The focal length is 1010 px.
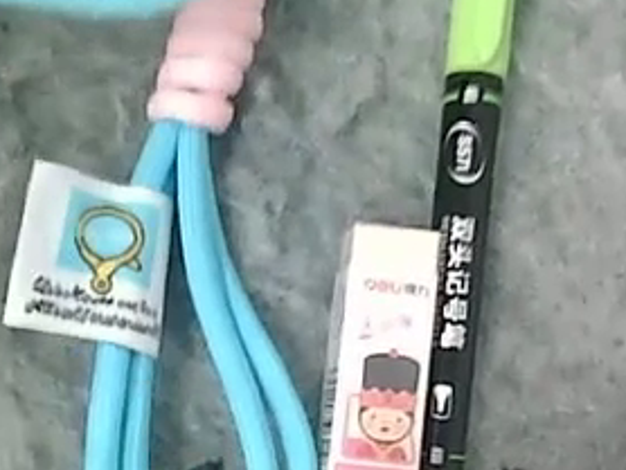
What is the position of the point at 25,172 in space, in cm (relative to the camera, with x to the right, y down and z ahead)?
(-5.2, -1.1, 18.8)

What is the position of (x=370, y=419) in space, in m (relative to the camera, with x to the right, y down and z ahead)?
(0.010, 0.031, 0.170)

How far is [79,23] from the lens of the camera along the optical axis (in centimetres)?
19.5

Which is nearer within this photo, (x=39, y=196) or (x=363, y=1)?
(x=39, y=196)

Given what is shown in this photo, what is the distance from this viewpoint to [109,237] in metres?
0.18

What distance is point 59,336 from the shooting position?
0.18 metres

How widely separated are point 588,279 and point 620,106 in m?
0.04

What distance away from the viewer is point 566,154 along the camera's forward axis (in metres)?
0.20

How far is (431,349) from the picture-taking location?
17.7cm

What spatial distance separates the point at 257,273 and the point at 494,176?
1.92 inches

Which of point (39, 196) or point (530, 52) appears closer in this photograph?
point (39, 196)

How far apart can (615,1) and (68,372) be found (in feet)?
0.41

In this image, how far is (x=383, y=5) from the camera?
0.656 feet

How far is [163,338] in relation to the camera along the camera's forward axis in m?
0.18

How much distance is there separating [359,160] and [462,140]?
0.02m

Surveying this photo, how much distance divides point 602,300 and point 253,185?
0.07 meters

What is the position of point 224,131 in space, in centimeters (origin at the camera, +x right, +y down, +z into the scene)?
(-1.7, -1.9, 19.2)

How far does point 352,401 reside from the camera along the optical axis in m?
0.17

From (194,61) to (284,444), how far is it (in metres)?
0.07

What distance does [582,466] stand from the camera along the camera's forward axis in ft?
0.61
